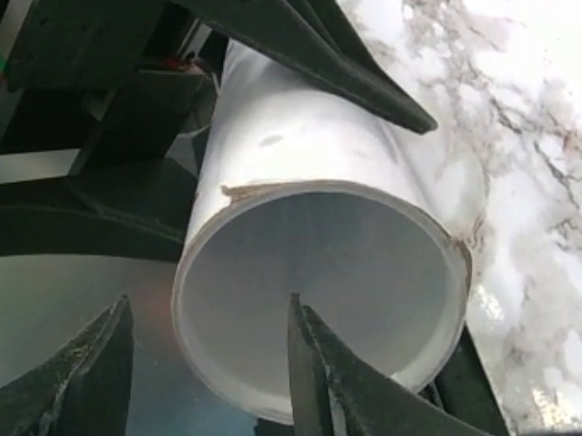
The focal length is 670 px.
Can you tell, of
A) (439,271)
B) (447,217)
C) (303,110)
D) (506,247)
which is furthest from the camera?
(447,217)

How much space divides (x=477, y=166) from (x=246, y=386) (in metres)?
0.282

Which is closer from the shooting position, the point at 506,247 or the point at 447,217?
the point at 506,247

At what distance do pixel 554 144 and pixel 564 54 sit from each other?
0.055 meters

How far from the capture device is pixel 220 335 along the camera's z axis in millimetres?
163

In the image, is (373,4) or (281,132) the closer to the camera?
(281,132)

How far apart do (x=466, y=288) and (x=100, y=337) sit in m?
0.081

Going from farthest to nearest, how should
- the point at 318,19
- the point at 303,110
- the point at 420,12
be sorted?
the point at 420,12
the point at 318,19
the point at 303,110

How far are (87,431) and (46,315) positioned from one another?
57.7 cm

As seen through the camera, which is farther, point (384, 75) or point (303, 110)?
point (384, 75)

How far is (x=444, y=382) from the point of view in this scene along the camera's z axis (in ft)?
1.263

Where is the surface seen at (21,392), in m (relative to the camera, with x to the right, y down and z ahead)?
(-0.038, 0.025, 0.090)

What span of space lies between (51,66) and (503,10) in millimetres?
330

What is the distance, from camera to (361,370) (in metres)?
0.100

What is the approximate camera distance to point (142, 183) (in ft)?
0.759

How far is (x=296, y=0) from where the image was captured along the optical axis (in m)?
0.206

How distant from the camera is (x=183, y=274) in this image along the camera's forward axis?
0.149 metres

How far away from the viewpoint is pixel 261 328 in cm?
17.0

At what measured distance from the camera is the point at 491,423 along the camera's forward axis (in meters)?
0.361

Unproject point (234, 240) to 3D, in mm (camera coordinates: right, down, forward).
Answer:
(-15, 6, 169)

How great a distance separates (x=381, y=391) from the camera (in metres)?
0.093

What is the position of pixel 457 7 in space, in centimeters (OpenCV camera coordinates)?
(10.9, -13.8, 44.7)

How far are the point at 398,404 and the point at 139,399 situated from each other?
0.461m
